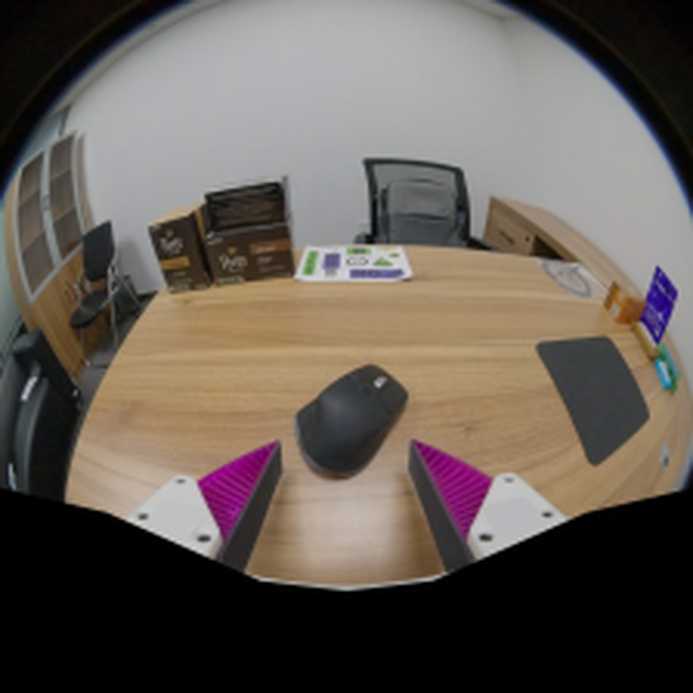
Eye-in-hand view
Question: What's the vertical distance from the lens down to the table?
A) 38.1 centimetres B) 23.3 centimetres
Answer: B

